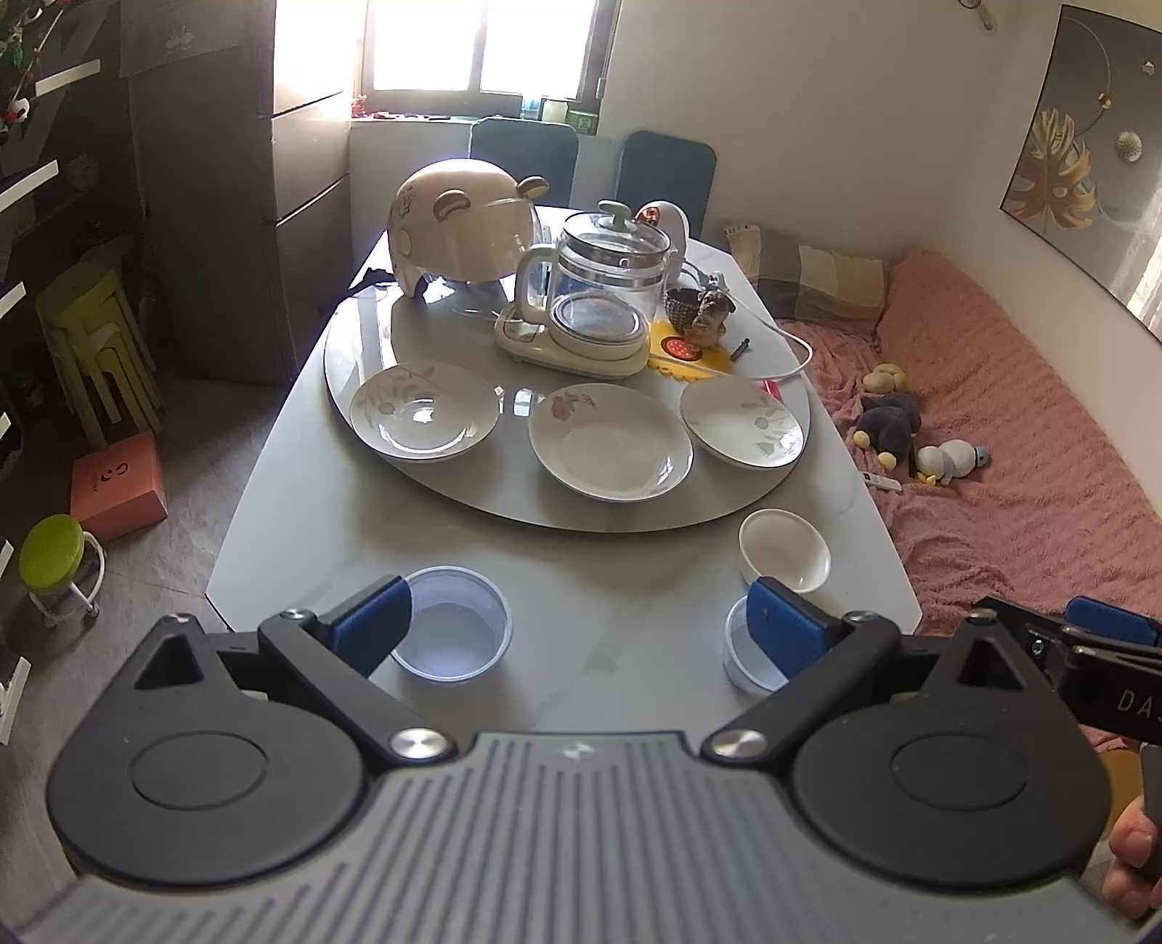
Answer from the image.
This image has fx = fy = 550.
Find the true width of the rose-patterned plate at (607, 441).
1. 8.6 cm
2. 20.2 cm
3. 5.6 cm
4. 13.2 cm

2

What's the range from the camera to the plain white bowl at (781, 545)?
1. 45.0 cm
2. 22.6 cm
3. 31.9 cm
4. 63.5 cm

4

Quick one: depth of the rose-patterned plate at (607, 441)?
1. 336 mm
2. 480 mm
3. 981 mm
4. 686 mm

4

